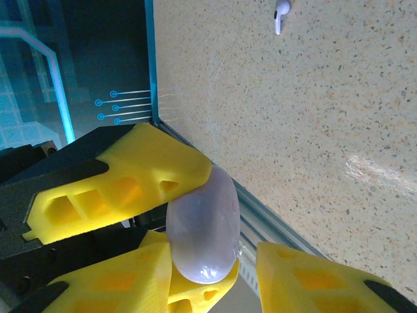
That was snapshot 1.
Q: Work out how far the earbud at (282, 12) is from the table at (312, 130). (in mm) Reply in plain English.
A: Roughly 120 millimeters.
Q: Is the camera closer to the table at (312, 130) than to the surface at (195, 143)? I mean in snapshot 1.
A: Yes.
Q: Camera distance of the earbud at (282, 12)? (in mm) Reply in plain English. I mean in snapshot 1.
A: I'd say 246 millimeters.
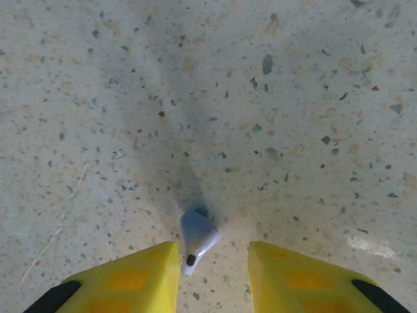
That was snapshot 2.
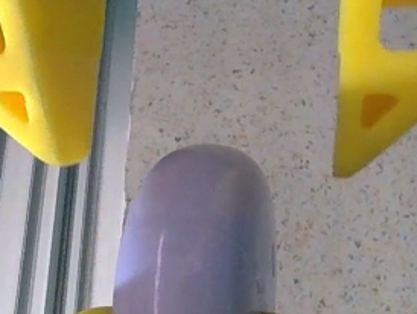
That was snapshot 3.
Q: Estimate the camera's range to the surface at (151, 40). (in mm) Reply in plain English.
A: Looks like 398 millimeters.
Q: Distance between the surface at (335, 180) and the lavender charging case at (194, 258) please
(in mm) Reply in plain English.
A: Close to 280 millimeters.
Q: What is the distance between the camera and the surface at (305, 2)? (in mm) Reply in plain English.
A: Close to 393 millimeters.
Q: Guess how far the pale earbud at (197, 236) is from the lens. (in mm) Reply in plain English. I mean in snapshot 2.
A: About 95 millimeters from the camera.
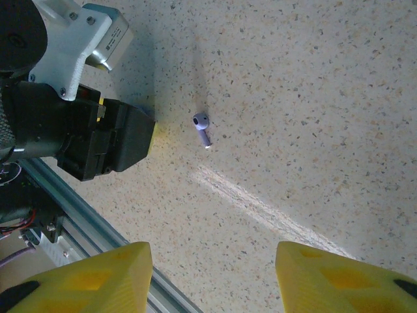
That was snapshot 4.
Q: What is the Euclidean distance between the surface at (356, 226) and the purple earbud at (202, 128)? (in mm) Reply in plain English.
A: About 148 millimeters apart.
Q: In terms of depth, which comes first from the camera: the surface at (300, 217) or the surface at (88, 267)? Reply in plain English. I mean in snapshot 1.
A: Pretty sure it's the surface at (88, 267).
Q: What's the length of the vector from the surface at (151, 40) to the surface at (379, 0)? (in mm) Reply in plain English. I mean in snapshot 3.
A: ~330 millimeters
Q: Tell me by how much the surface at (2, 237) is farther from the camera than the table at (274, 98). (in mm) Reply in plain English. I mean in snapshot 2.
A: 82 millimeters.
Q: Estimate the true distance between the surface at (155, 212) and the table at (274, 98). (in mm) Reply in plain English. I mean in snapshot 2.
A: Approximately 69 millimeters.
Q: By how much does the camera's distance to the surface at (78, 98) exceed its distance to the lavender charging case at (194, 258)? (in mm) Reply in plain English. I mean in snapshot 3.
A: That's about 25 millimeters.
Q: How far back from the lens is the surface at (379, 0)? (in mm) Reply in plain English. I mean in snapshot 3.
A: Roughly 79 millimeters from the viewpoint.
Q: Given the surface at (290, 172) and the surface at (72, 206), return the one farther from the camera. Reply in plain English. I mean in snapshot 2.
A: The surface at (72, 206) is deeper.
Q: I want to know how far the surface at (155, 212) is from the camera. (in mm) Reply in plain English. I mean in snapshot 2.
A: Maybe 112 millimeters.
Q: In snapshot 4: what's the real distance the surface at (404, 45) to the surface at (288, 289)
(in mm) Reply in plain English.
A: roughly 167 millimeters
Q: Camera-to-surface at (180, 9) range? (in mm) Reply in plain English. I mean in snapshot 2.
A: The surface at (180, 9) sits about 81 millimeters away.
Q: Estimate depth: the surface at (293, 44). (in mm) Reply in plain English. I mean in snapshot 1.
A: It's about 254 millimeters away.
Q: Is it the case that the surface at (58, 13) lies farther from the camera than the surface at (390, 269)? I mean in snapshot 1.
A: Yes.
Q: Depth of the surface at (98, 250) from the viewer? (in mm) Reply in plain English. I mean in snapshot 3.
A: The depth is 354 millimeters.
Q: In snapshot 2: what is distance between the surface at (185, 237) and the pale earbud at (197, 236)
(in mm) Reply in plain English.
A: 6 millimeters
